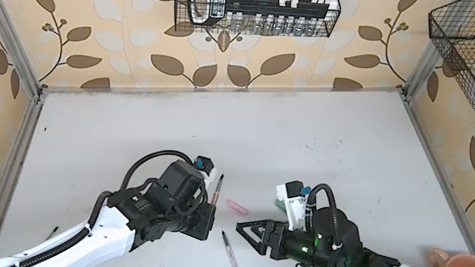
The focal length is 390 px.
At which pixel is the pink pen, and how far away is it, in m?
(234, 264), 0.883 m
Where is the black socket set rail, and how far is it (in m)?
(209, 0), 0.847 m
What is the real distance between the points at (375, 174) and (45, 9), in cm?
97.7
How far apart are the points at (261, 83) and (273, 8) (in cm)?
41.3
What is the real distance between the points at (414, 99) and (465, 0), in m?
0.471
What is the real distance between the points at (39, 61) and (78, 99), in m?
0.156
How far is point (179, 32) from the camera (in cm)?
111.1
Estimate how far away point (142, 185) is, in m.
0.643
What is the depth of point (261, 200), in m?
0.983
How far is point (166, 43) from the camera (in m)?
1.126
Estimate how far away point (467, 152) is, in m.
1.011
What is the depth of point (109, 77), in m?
1.233
